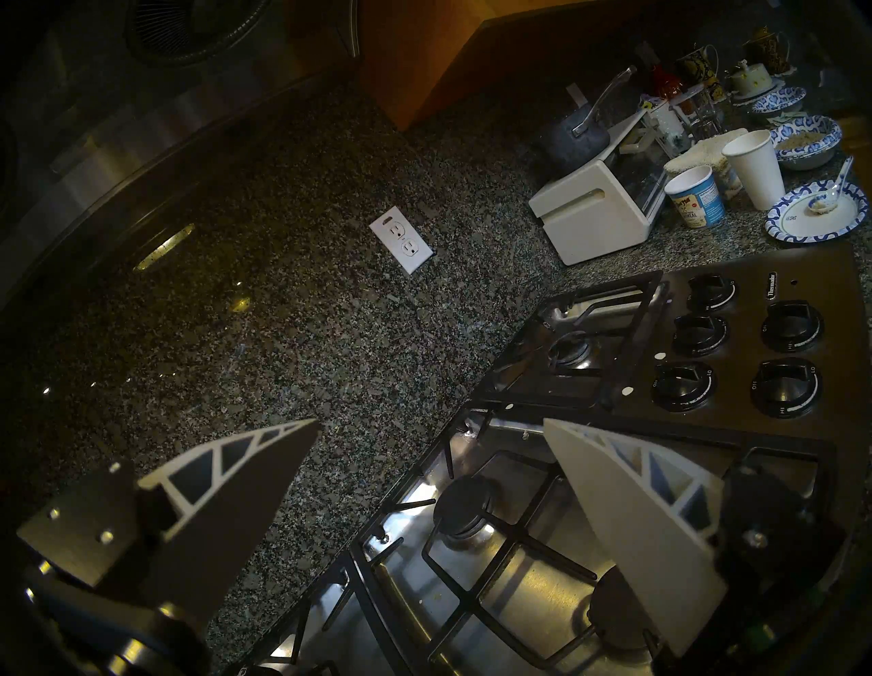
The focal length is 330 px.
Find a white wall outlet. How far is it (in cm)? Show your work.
Position in the image: (392, 226)
Edge pixels: (382, 215), (421, 263)
Size in the image = √((421 - 382)² + (263 - 215)²) = 62 px
Real size ≈ 11.1 cm
Distance from the camera = focal length × real size / size in the image = 330 × 11.1 / 62 = 59.1 cm
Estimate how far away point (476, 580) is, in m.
0.286
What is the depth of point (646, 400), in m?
0.333
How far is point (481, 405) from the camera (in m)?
0.523
